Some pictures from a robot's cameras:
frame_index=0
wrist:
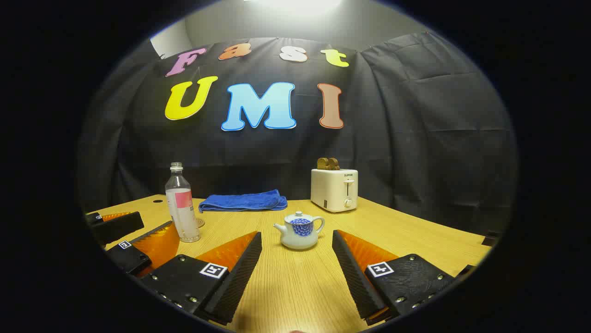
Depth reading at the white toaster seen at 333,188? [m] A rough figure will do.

0.48 m

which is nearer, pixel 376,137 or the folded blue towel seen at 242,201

the folded blue towel seen at 242,201

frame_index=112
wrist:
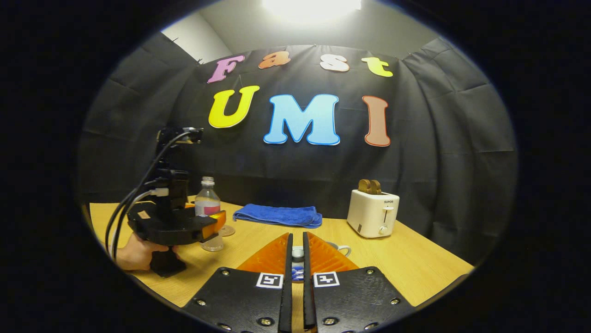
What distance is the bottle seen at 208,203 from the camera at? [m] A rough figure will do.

0.27 m

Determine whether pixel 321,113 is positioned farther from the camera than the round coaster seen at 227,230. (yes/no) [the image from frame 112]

yes

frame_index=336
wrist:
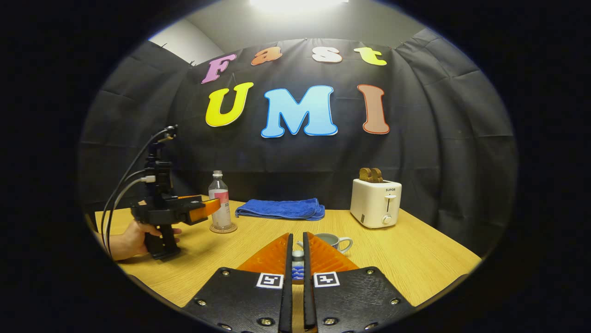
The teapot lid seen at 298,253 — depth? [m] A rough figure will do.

0.10 m

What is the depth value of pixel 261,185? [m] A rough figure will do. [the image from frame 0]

0.66 m

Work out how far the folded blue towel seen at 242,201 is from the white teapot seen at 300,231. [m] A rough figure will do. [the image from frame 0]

0.35 m

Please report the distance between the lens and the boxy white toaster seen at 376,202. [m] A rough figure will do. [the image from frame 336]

0.38 m

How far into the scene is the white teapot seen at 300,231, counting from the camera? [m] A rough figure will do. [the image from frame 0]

0.26 m

